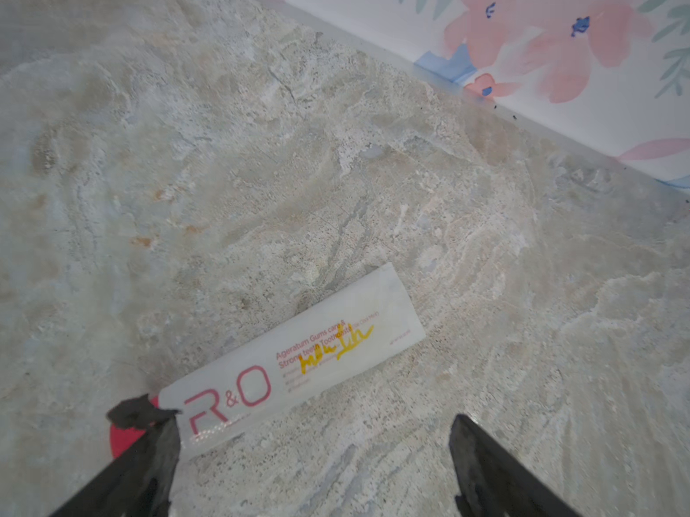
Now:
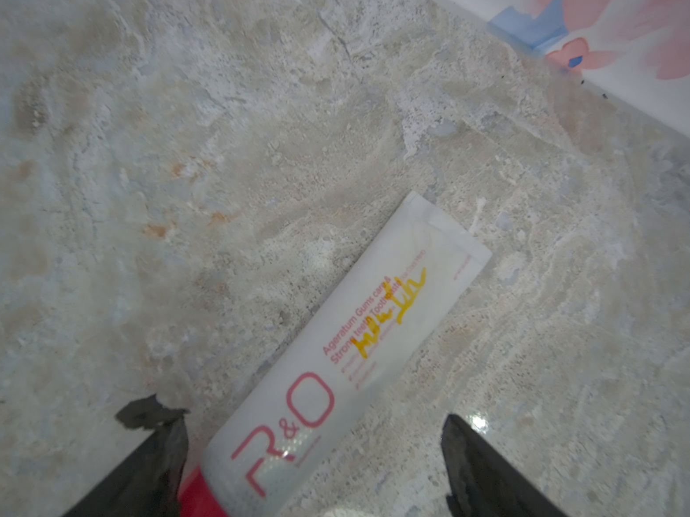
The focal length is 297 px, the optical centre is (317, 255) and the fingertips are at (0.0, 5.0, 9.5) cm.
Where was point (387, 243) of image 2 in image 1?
[327, 243]
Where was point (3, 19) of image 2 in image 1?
[21, 88]
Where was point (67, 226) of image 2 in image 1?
[73, 241]
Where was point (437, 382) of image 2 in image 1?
[368, 349]
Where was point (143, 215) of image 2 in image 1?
[132, 230]
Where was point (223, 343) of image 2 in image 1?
[197, 324]
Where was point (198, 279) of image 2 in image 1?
[176, 277]
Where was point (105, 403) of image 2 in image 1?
[106, 373]
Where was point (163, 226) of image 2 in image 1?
[148, 237]
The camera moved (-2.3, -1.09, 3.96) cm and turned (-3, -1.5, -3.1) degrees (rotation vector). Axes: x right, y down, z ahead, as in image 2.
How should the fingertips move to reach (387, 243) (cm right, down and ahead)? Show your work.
In image 1: (327, 243)
Lens distortion: small
Without the rotation = (327, 243) rotated by (3, 1.5, 3.1) degrees = (336, 228)
Shift in x = 336 − 387 = -51 px
Pixels from centre = 336 − 317 = 19 px
Depth = (focal length × move right − pixels from centre × move ahead) / shift = (297 × (-2.3) − 19 × 3.96) / (-51) = (-683.1 − 75.24) / (-51) = -758.34 / (-51) = 14.9 cm
Right of the camera = (x − centre x) × depth / focal length = (387 − 317) × 14.9 / 297 = 3.5 cm
Down from the camera = (y − centre y) × depth / focal length = (243 − 255) × 14.9 / 297 = -0.6 cm
Offset = (right, down, depth) − fingertips = (3.5, -0.6, 14.9) − (0.0, 5.0, 9.5) = (3.5, -5.6, 5.4) cm
If I closed now, would that point be between the fingertips? no
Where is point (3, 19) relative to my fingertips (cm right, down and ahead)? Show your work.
In image 1: (21, 88)
Lens distortion: small
Without the rotation = (21, 88) rotated by (3, 1.5, 3.1) degrees = (37, 56)
Shift in y = 56 − 19 = 37 px
Pixels from centre = 56 − 255 = -199 px
Depth = (focal length × move down − pixels from centre × move ahead) / shift = (297 × (-1.09) − (-199) × 3.96) / 37 = (-323.73 − (-788.04)) / 37 = 464.31 / 37 = 12.5 cm
Right of the camera ≈ -13.3 cm
Down from the camera ≈ -9.4 cm
Offset = (right, down, depth) − fingertips = (-13.3, -9.4, 12.5) − (0.0, 5.0, 9.5) = (-13.3, -14.4, 3.0) cm
If I closed now, would that point be between the fingertips? no
